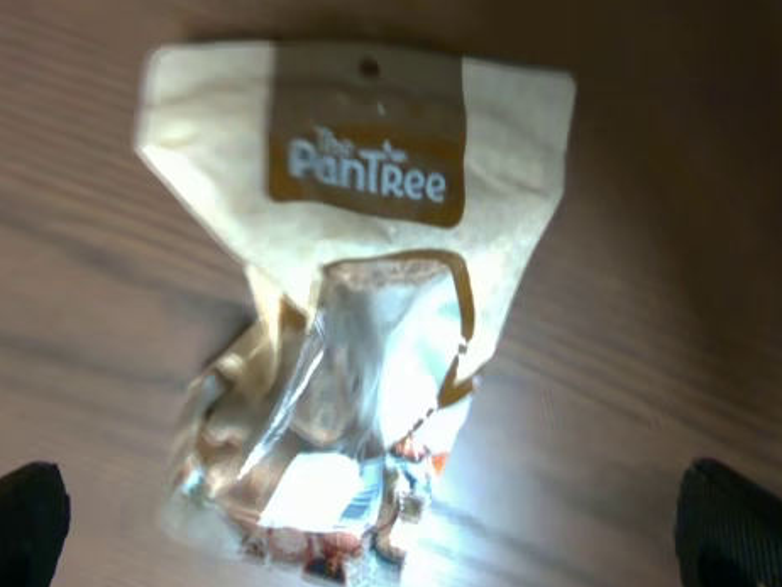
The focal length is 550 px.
Question: Check the wrist cam and decide if the hand goes up or down to aim at the packet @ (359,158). Answer in a sentence.
Answer: Shift up, then it points at the packet.

Question: Please estimate how far the packet lies ahead of the gripper tips along its pointing axis. Tell me briefly.
Answer: 11.2 cm from the fingertips.

Question: How far must I translate sideways so my jaws align with the packet? Tell me briefly.
Answer: 1.2 cm right, roughly.

